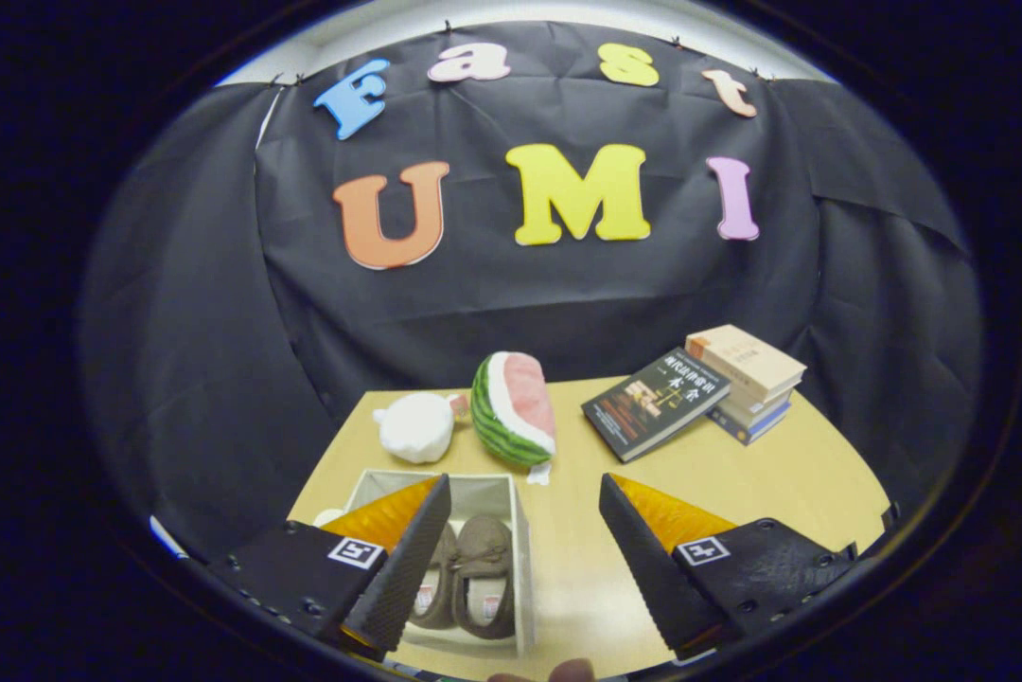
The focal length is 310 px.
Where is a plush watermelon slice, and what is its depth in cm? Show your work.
Location: (510, 401)
Edge pixels: (471, 409), (552, 409)
Apparent size = 552 - 471 = 81 px
Actual size ~ 13.8 cm
Distance = focal length * actual size / apparent size = 310 * 13.8 / 81 = 52.8 cm
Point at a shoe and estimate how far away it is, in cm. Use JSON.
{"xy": [484, 538], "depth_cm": 31.7}
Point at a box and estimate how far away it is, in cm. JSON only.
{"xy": [481, 493], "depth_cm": 33.3}
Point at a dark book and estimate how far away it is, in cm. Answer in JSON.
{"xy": [674, 389], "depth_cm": 53.7}
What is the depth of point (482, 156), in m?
0.619
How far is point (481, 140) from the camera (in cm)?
59.5
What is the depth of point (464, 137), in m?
0.590
